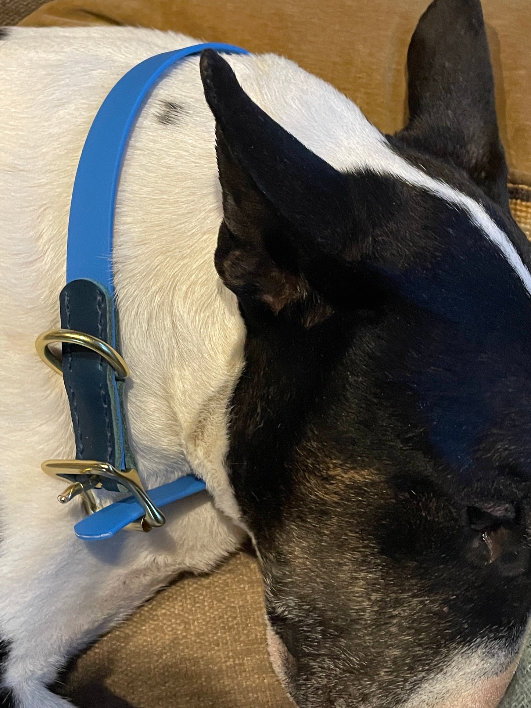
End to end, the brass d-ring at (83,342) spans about 31 mm.
